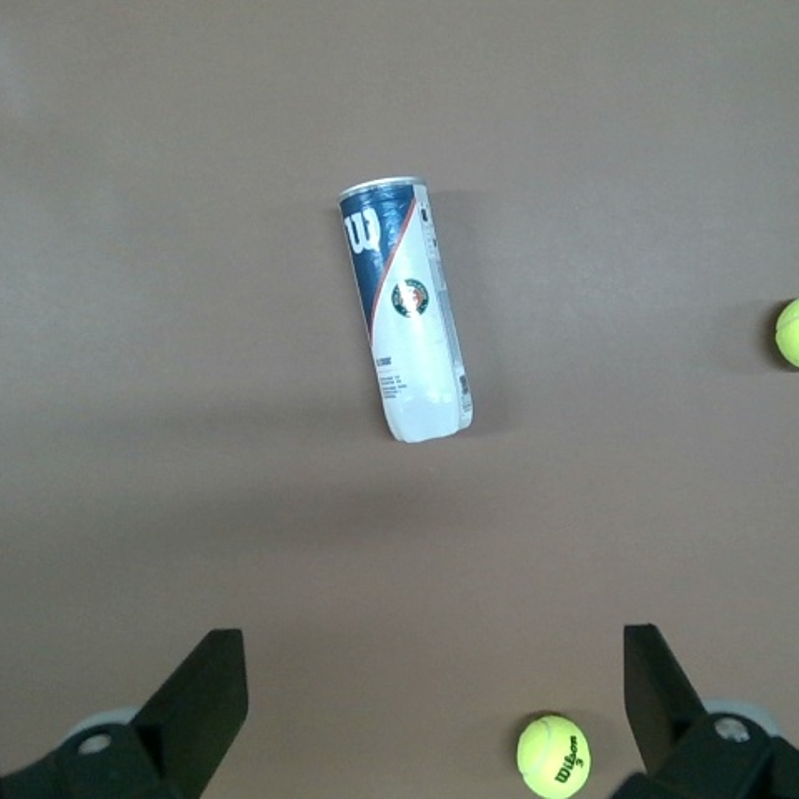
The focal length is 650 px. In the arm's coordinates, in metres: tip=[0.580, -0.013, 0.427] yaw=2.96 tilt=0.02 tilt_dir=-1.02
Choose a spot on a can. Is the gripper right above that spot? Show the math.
Can: pixel (387, 217)
Going straight down, the gripper lands at: (467, 428)
Error right in the image ≈ -0.060 m
Error up in the image ≈ 0.170 m
Image right, in the arm's axes = (cos(yaw), sin(yaw)) = (cos(2.96), sin(2.96)) = (-0.984, 0.181)
Image up, in the arm's axes = (-sin(yaw), cos(yaw)) = (-0.181, -0.984)
Move = error right × image right + error up × image up = -0.060 × (-0.984, 0.181) + 0.170 × (-0.181, -0.984) = (0.028, -0.178) m
New position = tip + move = (0.580, -0.013) + (0.028, -0.178) = (0.608, -0.191) m
Distance to move = √(0.028² + (-0.178)²) = 0.180 m
Lined up (within 0.02 m)? 0.180 ≥ 0.02, so no
